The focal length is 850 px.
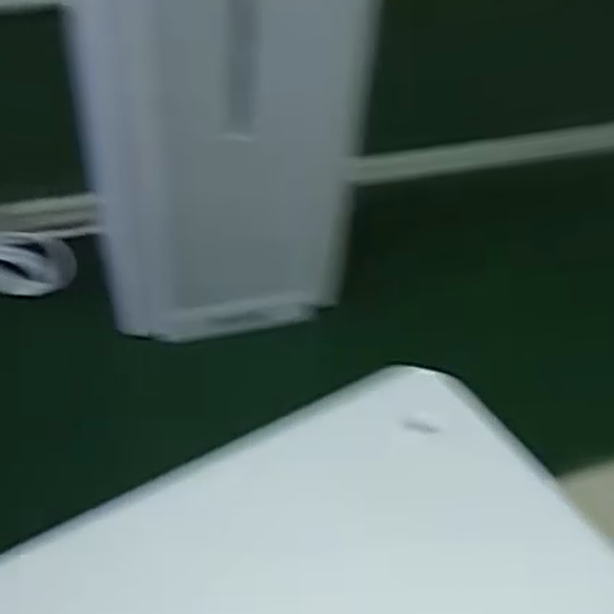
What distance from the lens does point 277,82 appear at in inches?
23.95

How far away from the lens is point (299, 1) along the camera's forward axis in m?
0.574

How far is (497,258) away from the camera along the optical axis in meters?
0.828

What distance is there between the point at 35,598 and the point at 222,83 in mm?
467

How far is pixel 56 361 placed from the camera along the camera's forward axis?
76.0 centimetres

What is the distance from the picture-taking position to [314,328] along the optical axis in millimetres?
843

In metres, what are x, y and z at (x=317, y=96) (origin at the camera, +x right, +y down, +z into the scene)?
(0.007, -0.147, 0.626)

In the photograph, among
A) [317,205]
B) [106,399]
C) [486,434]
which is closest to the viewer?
[486,434]

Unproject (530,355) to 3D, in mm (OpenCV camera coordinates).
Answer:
(220, 49, 836)

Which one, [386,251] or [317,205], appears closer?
[317,205]

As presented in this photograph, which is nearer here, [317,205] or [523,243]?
[317,205]

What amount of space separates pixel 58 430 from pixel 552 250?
0.490 meters

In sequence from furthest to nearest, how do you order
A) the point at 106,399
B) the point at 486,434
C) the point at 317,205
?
the point at 106,399, the point at 317,205, the point at 486,434

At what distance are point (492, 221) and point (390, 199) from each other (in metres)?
0.099

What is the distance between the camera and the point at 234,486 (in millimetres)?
212

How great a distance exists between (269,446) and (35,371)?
1.876 ft

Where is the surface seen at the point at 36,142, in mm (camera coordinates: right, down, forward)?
(-354, -211, 1146)

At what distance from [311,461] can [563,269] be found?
2.128 ft

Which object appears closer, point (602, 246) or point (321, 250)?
point (321, 250)

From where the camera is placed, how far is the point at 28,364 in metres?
0.741

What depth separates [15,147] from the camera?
3.724 feet

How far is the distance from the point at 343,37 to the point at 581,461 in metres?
0.471

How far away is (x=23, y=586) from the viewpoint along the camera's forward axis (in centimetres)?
18.6
